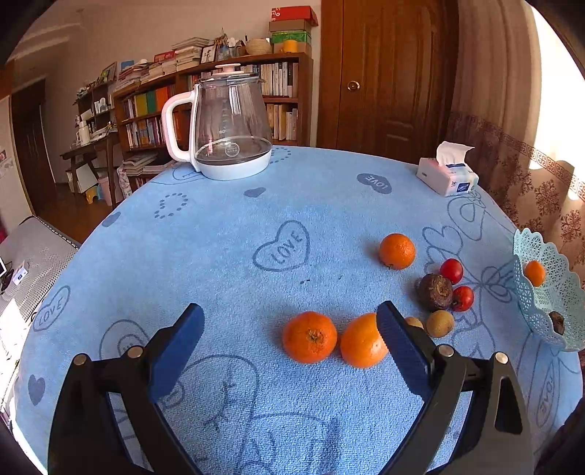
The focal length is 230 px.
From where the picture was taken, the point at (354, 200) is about 12.9in away.
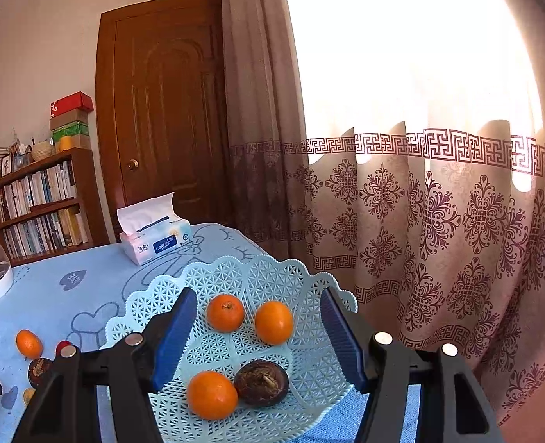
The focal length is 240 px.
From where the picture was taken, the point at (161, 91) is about 45.3in away.
